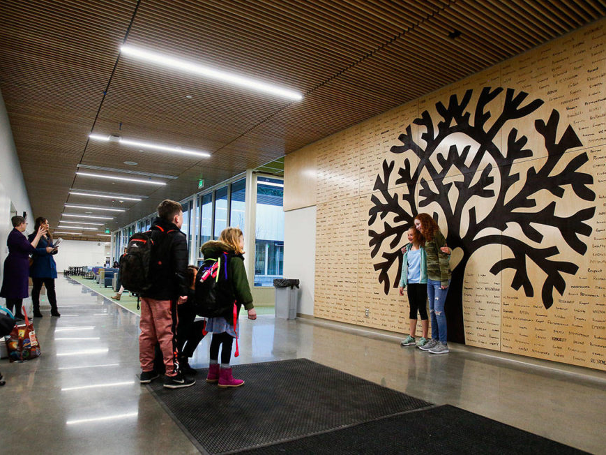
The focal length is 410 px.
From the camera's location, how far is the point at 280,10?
389 centimetres

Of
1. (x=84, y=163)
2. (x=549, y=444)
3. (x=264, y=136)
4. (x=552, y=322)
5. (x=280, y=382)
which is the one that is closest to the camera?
(x=549, y=444)

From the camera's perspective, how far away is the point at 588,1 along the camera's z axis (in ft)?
12.5

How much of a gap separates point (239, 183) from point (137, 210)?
8182 mm

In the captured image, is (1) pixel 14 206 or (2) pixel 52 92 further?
(1) pixel 14 206

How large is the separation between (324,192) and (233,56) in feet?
11.0

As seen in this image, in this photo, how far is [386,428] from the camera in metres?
2.43

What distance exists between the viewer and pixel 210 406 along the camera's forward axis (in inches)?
106

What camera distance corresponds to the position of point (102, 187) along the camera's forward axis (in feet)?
41.5

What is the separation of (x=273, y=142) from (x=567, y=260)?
537cm

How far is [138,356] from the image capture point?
162 inches

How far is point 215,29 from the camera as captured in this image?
421 centimetres

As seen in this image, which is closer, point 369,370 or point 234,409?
point 234,409

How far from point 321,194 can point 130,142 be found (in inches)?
154

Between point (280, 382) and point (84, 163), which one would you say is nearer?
point (280, 382)

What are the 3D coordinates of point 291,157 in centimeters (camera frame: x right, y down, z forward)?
(-24, -148, 869)

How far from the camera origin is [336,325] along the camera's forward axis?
6.96 metres

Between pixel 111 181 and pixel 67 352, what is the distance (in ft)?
27.7

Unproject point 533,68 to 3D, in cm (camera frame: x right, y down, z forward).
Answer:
(250, -173, 459)

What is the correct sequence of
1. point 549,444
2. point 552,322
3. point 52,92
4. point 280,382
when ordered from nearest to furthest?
1. point 549,444
2. point 280,382
3. point 552,322
4. point 52,92

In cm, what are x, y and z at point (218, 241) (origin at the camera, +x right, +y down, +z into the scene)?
(-66, 11, 320)

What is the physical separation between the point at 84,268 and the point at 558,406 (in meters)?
35.5

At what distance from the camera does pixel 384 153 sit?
6.35m
